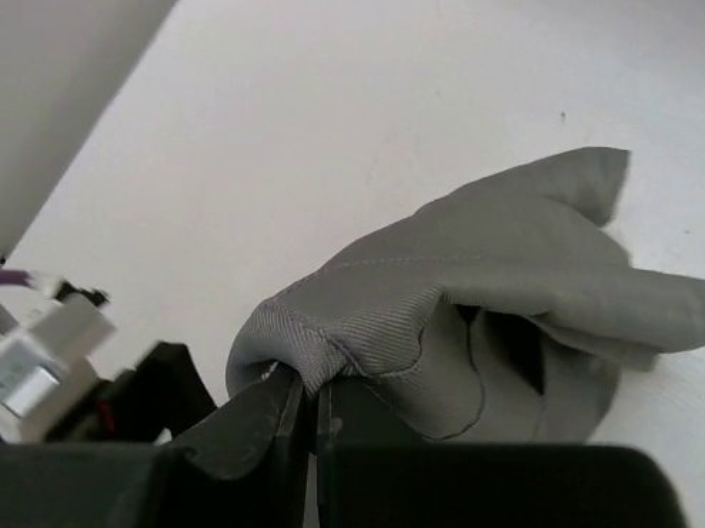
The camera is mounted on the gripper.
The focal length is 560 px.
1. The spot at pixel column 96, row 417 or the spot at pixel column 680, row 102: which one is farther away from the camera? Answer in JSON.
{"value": "spot at pixel column 680, row 102"}
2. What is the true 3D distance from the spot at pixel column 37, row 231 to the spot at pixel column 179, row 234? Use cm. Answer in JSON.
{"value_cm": 23.1}
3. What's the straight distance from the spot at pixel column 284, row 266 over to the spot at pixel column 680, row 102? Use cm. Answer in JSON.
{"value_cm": 40.6}
